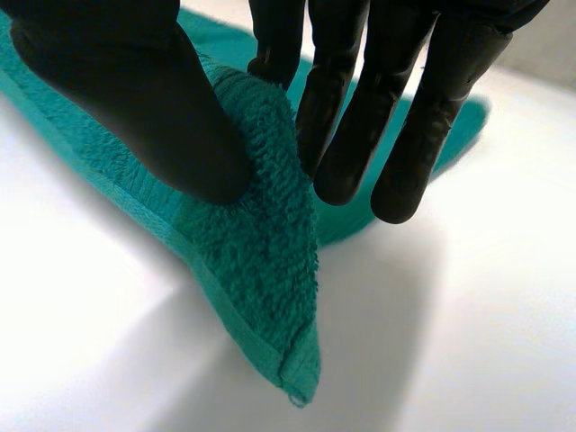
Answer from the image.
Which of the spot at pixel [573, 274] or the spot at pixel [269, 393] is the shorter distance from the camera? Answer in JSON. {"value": "spot at pixel [269, 393]"}
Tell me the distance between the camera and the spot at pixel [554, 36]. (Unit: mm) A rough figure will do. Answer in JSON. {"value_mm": 570}
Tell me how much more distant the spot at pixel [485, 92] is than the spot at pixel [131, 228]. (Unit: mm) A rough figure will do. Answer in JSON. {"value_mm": 270}
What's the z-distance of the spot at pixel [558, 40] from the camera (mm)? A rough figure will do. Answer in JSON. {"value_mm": 569}
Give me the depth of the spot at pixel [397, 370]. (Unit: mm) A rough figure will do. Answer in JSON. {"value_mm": 162}
